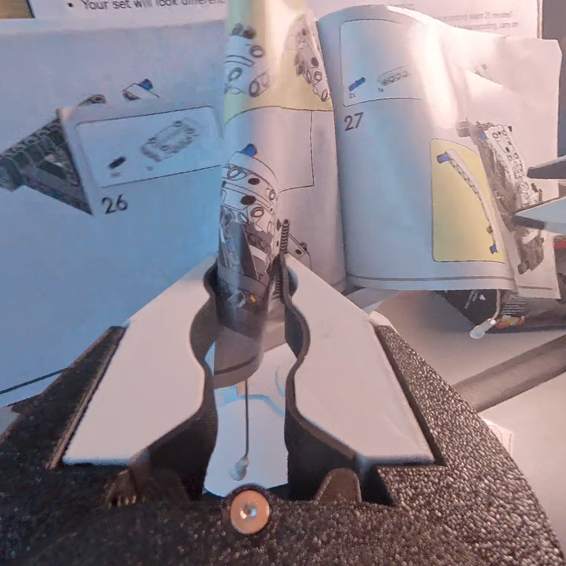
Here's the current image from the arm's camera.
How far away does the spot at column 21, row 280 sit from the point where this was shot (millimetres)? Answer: 122 millimetres, roughly.
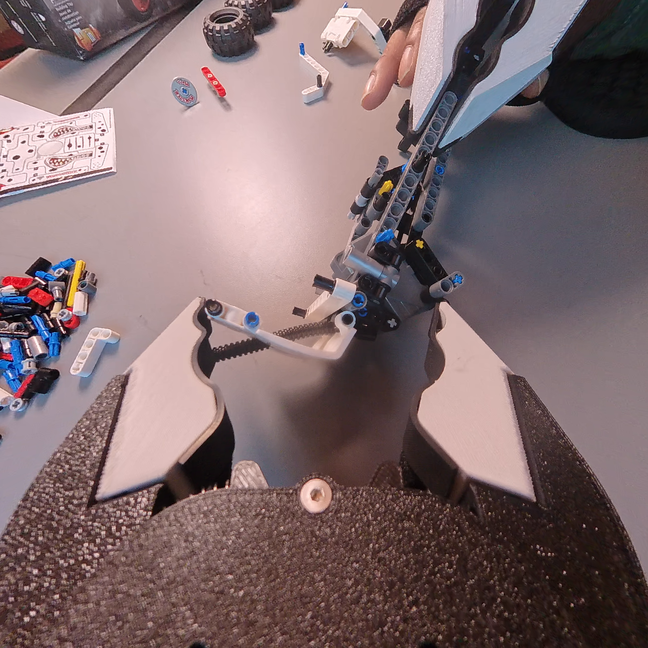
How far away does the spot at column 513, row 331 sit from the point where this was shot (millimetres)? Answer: 168 millimetres, roughly.
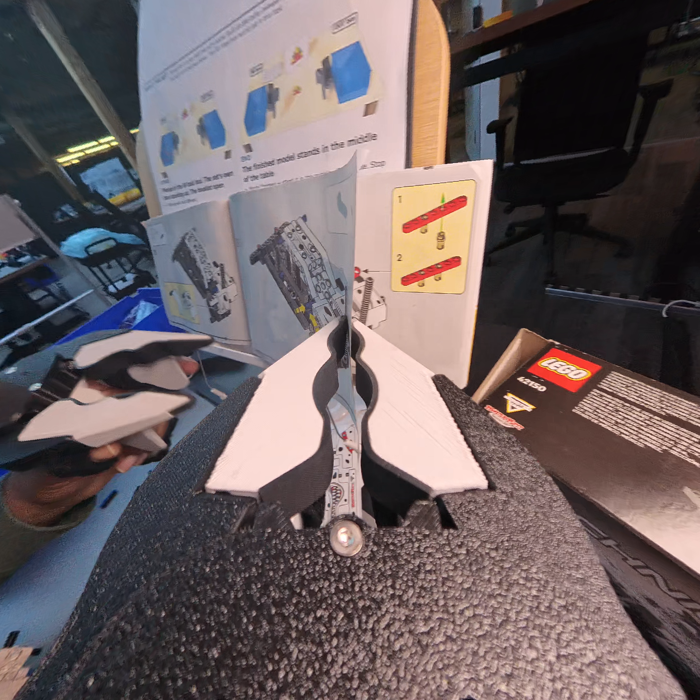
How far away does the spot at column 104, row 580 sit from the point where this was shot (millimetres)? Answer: 50 millimetres, roughly.
